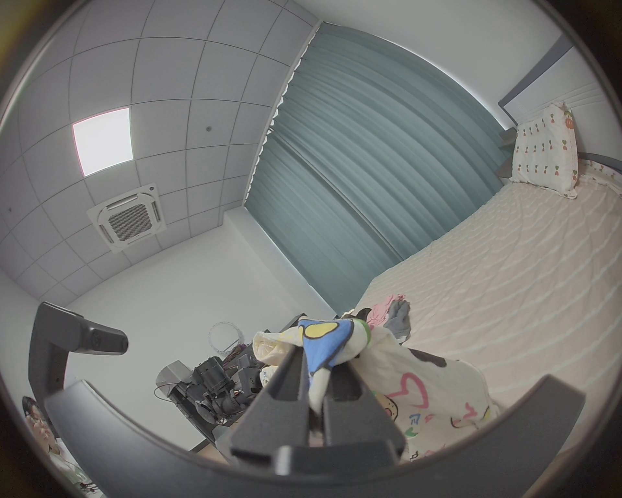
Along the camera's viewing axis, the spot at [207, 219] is 110.5 inches out.
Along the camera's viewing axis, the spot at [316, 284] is 116.0 inches out.
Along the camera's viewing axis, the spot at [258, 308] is 107.7 inches out.
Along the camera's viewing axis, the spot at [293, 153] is 82.1 inches out.
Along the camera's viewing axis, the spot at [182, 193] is 76.3 inches out.
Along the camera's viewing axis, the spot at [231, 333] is 90.9 inches out.
